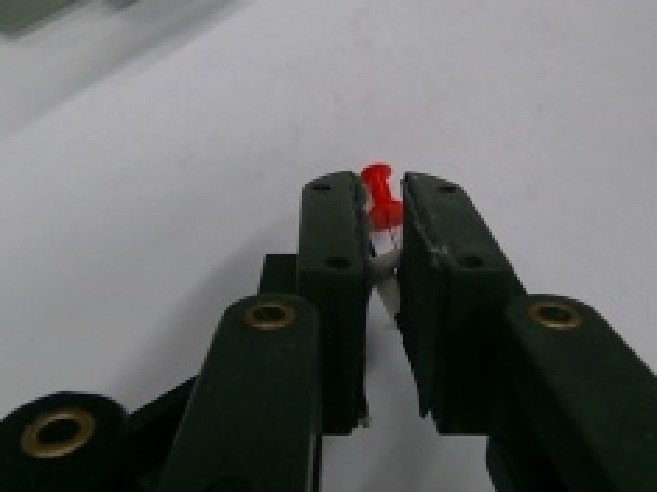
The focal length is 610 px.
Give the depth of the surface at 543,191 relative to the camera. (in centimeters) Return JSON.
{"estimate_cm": 14.4}
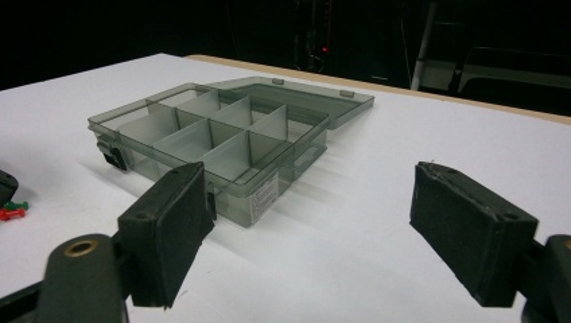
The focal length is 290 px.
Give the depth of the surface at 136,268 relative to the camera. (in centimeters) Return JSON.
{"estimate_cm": 6.4}
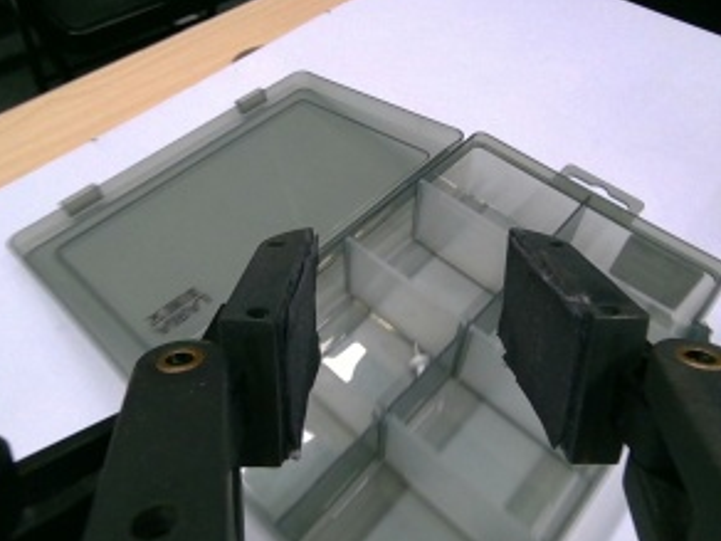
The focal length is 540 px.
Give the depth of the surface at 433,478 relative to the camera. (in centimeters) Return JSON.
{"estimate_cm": 18.0}
